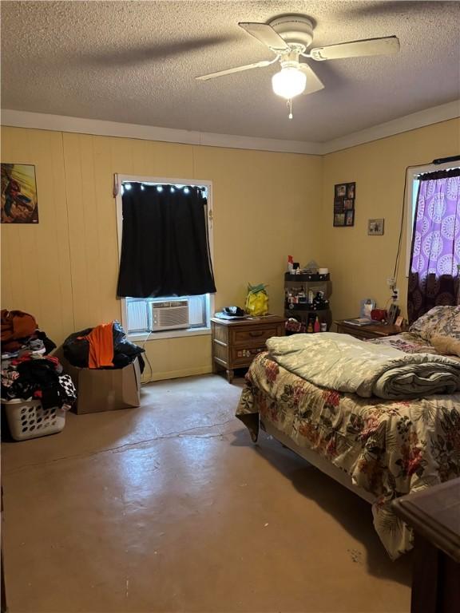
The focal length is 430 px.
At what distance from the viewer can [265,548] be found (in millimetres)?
2102

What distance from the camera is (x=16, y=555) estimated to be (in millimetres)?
2061

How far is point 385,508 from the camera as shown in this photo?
191 centimetres

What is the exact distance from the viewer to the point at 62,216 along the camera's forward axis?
402 cm

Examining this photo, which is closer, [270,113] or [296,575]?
[296,575]

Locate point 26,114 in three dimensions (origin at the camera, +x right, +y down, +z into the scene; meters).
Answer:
(-1.74, -1.65, 3.72)

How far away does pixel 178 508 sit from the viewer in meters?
2.42

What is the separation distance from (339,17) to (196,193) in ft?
8.23

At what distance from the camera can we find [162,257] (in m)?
4.46

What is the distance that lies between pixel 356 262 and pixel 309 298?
2.12ft

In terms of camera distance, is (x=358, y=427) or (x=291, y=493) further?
(x=291, y=493)

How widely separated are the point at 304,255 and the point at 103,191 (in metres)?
2.43

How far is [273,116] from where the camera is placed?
3955 millimetres

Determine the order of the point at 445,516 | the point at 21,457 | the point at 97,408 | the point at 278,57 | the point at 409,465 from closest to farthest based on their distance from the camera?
the point at 445,516 → the point at 409,465 → the point at 278,57 → the point at 21,457 → the point at 97,408

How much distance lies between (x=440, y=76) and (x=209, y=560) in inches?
131

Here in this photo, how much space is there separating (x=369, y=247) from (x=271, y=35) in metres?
2.91

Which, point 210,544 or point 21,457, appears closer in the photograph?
point 210,544

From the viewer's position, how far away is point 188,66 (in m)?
2.80

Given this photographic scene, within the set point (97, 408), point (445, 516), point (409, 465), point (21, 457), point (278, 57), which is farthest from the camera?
point (97, 408)

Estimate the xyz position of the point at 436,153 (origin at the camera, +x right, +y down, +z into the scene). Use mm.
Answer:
(1809, -1340, 3809)

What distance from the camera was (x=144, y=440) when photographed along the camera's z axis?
3.23 m

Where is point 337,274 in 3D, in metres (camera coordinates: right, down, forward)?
(1.26, -0.38, 5.11)

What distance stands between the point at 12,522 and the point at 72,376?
159cm
